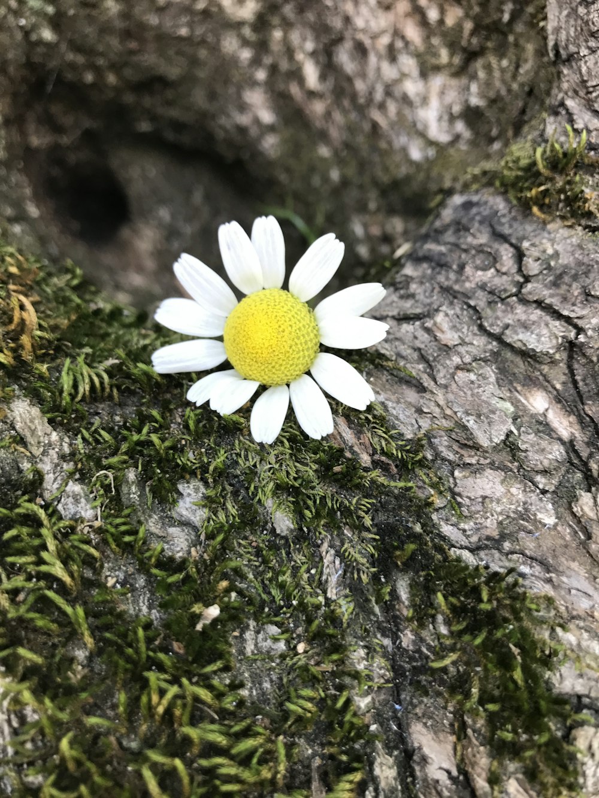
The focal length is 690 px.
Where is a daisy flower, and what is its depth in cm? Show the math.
Location: (270, 331)
Edge pixels: (174, 270), (374, 395)
Size in the image = sqrt((374 - 174)^2 + (395 - 270)^2) = 236 px
Real size: about 2.3 cm
Depth = focal length * real size / size in the image = 690 * 2.3 / 236 = 6.7 cm
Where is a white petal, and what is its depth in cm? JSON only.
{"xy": [239, 258], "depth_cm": 6.9}
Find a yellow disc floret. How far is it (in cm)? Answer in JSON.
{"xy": [272, 337], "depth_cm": 6.5}
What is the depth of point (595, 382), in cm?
6.5
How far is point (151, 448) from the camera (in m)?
0.064
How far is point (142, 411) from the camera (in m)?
0.067
